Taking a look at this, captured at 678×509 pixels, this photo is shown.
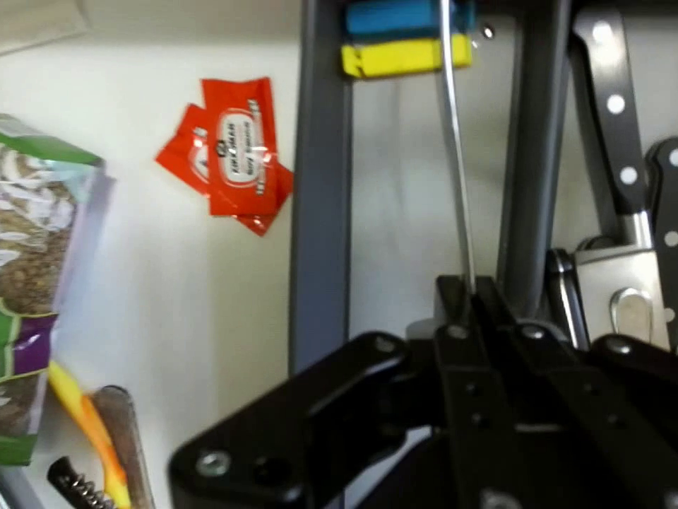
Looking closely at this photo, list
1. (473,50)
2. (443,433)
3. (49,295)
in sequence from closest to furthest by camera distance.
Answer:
(443,433) → (473,50) → (49,295)

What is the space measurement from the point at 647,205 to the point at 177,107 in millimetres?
259

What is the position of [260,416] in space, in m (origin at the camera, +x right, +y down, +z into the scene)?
(-0.014, 0.030, 0.097)

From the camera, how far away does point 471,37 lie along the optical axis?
25.8cm

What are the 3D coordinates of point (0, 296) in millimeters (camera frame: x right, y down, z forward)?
(-189, 24, 302)

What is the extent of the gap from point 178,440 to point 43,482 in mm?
115

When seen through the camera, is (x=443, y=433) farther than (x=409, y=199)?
No

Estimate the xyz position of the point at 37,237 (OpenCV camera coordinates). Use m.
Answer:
(-0.166, -0.009, 0.297)

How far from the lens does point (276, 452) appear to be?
3.50 inches

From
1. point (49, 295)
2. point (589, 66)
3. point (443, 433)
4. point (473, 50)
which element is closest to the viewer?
point (443, 433)

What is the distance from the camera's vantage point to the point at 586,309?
25.7 cm

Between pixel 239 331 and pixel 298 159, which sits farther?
pixel 239 331

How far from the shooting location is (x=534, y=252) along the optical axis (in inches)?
9.74

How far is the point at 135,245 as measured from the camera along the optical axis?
335 millimetres

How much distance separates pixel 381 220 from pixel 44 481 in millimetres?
314

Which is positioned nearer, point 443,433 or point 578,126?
point 443,433

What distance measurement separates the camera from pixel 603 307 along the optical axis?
0.837 ft

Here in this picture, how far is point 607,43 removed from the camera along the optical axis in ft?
0.752

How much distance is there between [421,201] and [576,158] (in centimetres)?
8.1

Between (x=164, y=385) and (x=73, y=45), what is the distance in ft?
0.713

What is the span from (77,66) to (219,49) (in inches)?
3.60

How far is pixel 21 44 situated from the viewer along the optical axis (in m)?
0.324

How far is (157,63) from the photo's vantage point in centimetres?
30.5
